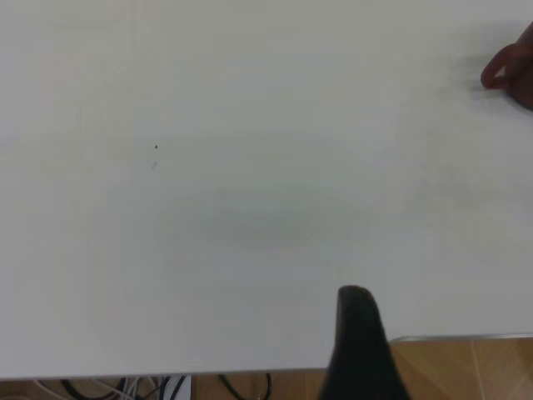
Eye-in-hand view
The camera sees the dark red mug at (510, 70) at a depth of 53.0 cm.
